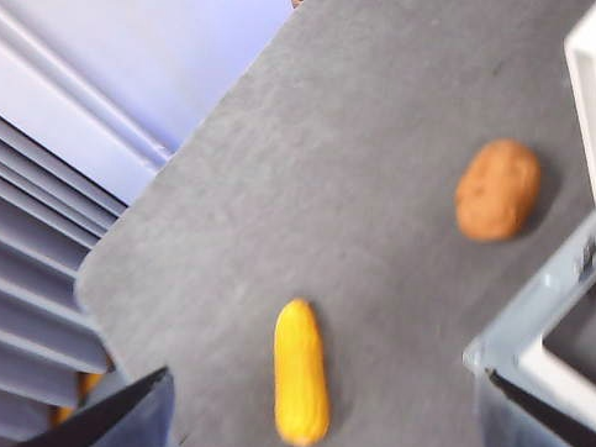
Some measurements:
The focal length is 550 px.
Input: which direction does the yellow corn cob at x=300, y=379 need to go to line up with the gripper, right or left as seen in the picture?
Output: right
Input: From the viewpoint of the camera, is the yellow corn cob at x=300, y=379 to the right or left of the orange-brown potato at x=497, y=189?
Output: left
Input: In this photo, which way must the orange-brown potato at x=497, y=189 travel vertically to reach the yellow corn cob at x=300, y=379: up or down?
Output: down
